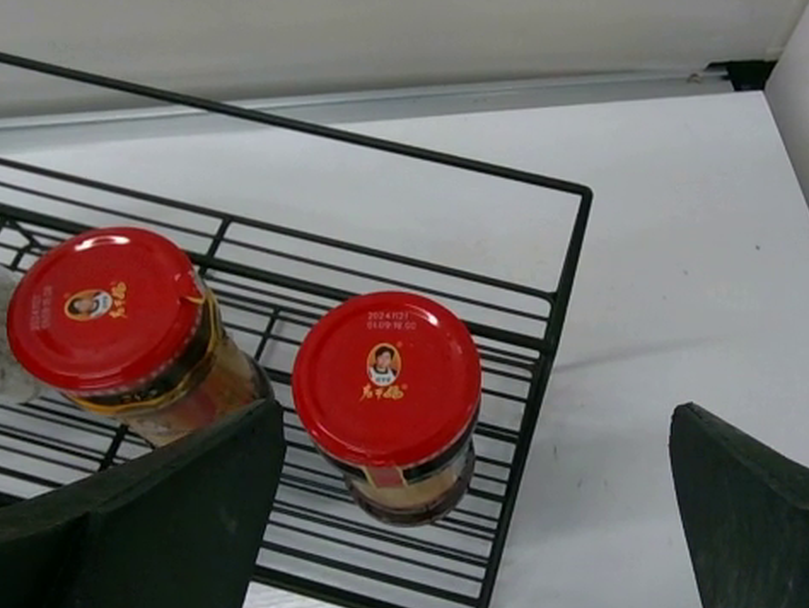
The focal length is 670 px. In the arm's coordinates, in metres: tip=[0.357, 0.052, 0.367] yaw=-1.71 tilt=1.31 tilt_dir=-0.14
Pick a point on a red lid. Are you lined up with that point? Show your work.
Red lid: at (388, 366)
Where the gripper would land, going straight down: (485, 571)
Gap right in the picture: about -0.032 m
Gap up in the picture: about 0.043 m
Picture right, in the arm's axes = (cos(yaw), sin(yaw)) = (cos(-1.71), sin(-1.71)) = (-0.139, -0.990)
Picture up, in the arm's axes = (-sin(yaw), cos(yaw)) = (0.990, -0.139)
Move = gap right * picture right + gap up * picture up = -0.032 * (-0.139, -0.990) + 0.043 * (0.990, -0.139) = (0.047, 0.026) m
Goal = tip + move = (0.357, 0.052) + (0.047, 0.026) = (0.404, 0.078) m
Distance to move = sqrt(0.047^2 + 0.026^2) = 0.054 m
Lined up (within 0.02 m)? 0.054 >= 0.02, so no
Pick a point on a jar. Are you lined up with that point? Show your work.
Jar: at (115, 320)
Where the gripper would land, going straight down: (485, 571)
Gap right in the picture: about -0.129 m
Gap up in the picture: about 0.057 m
Picture right, in the arm's axes = (cos(yaw), sin(yaw)) = (cos(-1.71), sin(-1.71)) = (-0.139, -0.990)
Picture up, in the arm's axes = (-sin(yaw), cos(yaw)) = (0.990, -0.139)
Move = gap right * picture right + gap up * picture up = -0.129 * (-0.139, -0.990) + 0.057 * (0.990, -0.139) = (0.074, 0.120) m
Goal = tip + move = (0.357, 0.052) + (0.074, 0.120) = (0.431, 0.172) m
Distance to move = sqrt(0.074^2 + 0.120^2) = 0.141 m
Lined up (within 0.02 m)? 0.141 >= 0.02, so no
